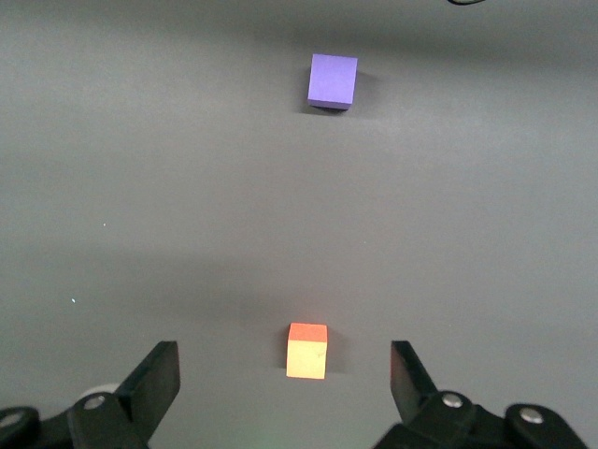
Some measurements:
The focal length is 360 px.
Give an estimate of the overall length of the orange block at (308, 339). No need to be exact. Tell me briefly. Lengthwise, the orange block at (308, 339) comes in at around 8cm.
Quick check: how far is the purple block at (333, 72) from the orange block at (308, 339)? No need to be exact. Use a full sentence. The segment joining the purple block at (333, 72) and the orange block at (308, 339) has a length of 39cm.
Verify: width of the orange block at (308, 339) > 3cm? Yep
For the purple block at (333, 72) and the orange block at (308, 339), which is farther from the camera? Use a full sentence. Seen from the camera, of the purple block at (333, 72) and the orange block at (308, 339) the further one is the orange block.
